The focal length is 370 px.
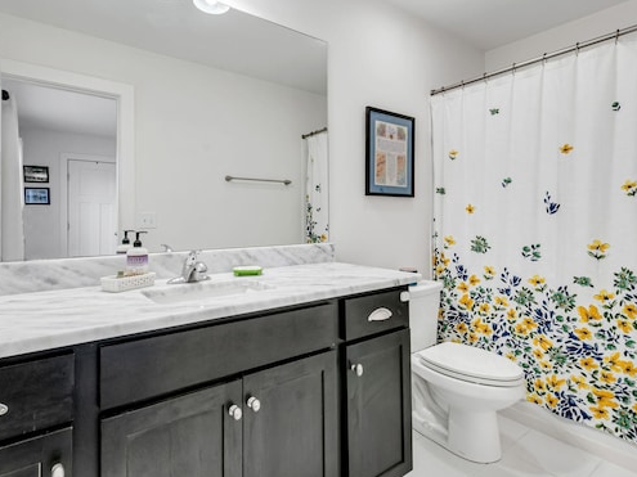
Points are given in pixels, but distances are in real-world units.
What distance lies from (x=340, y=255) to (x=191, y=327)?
1204mm

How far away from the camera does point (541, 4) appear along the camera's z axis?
2318 mm

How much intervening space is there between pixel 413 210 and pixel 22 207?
80.1 inches

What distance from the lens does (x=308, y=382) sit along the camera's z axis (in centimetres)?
122

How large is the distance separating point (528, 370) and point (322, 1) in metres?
2.27

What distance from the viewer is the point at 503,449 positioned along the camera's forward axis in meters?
1.94

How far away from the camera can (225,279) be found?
1.50m

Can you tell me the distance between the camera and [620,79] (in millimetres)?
1760

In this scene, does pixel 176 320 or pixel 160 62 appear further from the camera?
pixel 160 62

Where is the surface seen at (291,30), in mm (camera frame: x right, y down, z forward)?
(-138, -1037, 1825)

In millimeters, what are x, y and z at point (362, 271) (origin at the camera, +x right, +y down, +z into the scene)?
(190, 147, 1679)

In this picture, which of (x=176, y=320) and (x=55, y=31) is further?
(x=55, y=31)

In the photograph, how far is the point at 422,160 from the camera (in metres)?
2.50

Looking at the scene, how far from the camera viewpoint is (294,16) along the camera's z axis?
184 centimetres

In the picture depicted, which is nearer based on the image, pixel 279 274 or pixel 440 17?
pixel 279 274

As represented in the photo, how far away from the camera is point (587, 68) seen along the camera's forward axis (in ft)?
6.13

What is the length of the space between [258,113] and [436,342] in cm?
176

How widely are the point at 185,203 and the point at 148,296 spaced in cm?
45

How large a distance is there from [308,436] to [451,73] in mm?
2513

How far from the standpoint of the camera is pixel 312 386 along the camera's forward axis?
1.23 meters

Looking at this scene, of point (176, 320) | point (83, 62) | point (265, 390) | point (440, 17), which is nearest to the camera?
point (176, 320)

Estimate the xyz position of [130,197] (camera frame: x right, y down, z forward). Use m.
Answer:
(-0.73, -0.16, 1.41)

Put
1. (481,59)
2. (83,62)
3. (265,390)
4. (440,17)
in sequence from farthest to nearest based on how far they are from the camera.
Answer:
(481,59)
(440,17)
(83,62)
(265,390)
